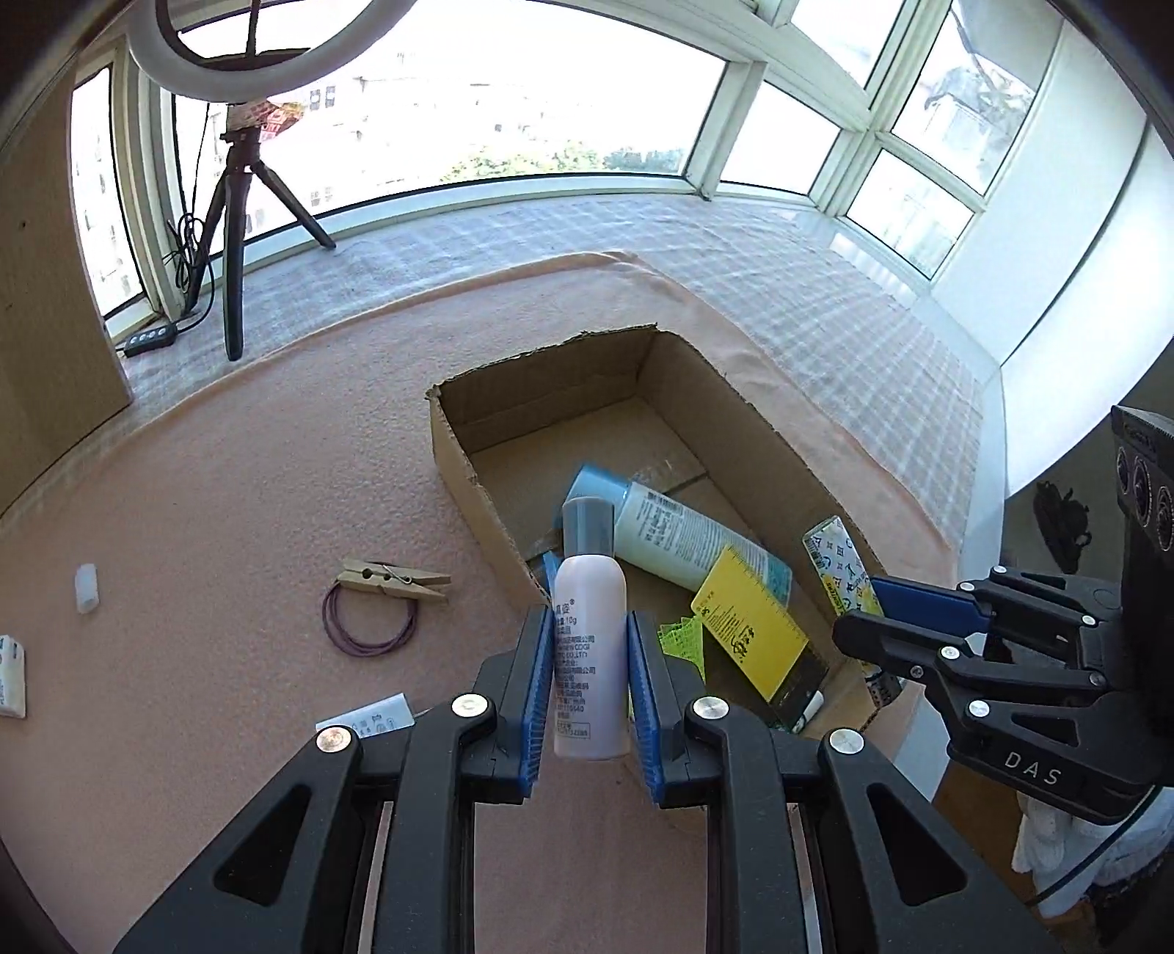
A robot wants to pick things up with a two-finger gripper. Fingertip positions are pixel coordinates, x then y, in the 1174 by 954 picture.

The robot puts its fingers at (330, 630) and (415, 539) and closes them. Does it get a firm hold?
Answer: Yes

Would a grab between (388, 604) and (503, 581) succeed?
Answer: No

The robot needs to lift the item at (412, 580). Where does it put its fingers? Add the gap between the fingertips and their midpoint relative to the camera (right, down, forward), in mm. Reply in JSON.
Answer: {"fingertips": [[384, 618], [386, 551]], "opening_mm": 38, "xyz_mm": [-107, 43, 215]}

